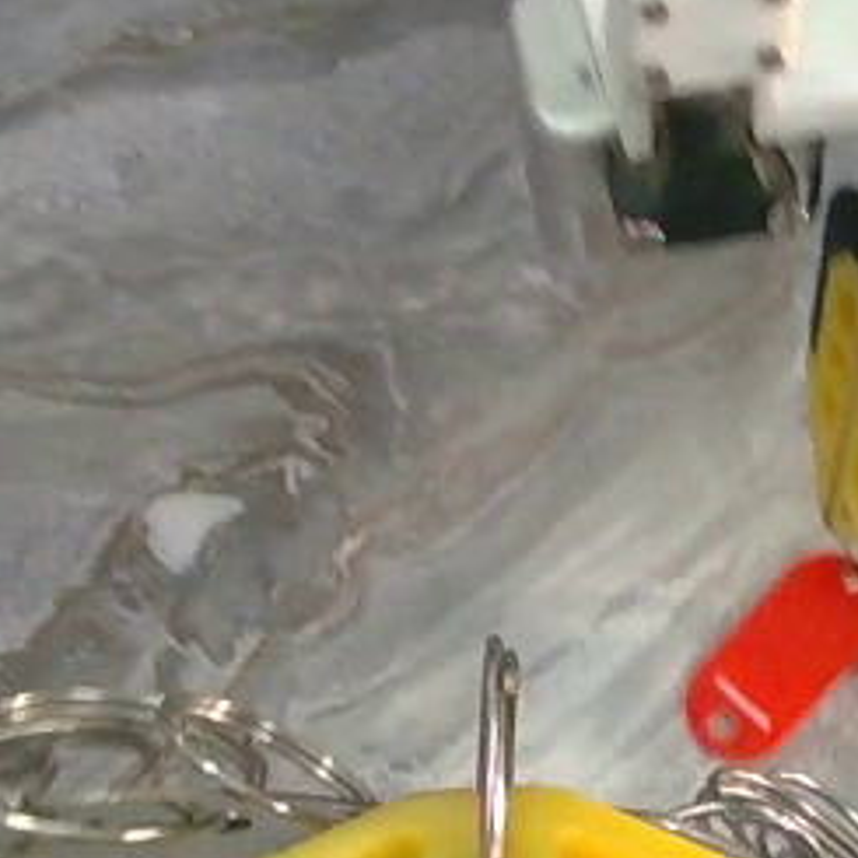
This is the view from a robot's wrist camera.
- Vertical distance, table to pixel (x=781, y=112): 14.9 cm
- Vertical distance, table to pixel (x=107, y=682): 0.0 cm
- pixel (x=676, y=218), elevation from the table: 13.6 cm
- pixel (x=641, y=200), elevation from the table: 13.7 cm
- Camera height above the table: 27.4 cm
